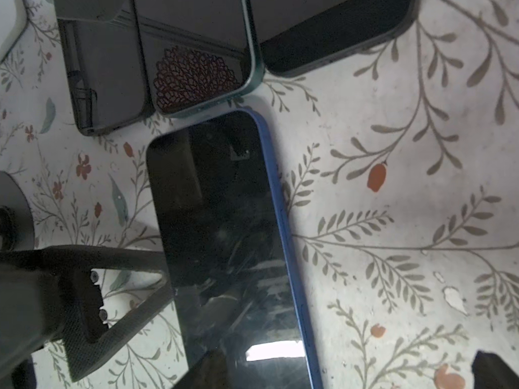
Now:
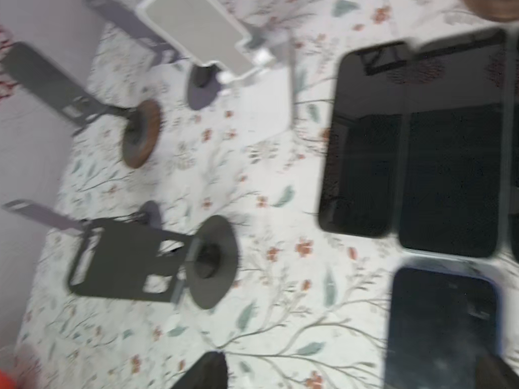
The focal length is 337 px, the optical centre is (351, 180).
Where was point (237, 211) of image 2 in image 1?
[11, 157]
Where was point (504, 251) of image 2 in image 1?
[263, 68]
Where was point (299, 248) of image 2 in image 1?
[79, 169]
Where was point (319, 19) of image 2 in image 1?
out of view
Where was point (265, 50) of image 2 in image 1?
out of view
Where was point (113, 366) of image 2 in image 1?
out of view
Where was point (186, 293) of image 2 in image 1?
out of view
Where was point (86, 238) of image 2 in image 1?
out of view
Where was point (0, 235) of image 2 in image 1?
out of view
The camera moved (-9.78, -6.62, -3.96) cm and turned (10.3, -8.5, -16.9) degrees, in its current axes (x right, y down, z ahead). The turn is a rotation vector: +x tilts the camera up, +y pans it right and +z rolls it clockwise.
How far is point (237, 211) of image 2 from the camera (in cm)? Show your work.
Match in image 1: (11, 157)
Lens distortion: small
With the camera's turn undone = (11, 157) rotated by (-10.3, 8.5, 16.9) degrees = (113, 138)
Shift in x = 113 - 237 = -124 px
Pixels from centre = 113 - 351 = -238 px
Depth = (focal length * move right - pixels from centre * move ahead) / shift = (337 * (-9.78) - (-238) * (-3.96)) / (-124) = (-3295.86 - 942.48) / (-124) = -4238.34 / (-124) = 34.2 cm
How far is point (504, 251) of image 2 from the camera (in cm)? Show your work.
Match in image 1: (263, 68)
Lens distortion: small, but non-square pixels can throw off triangulation
Depth by eye: about 20.4 cm
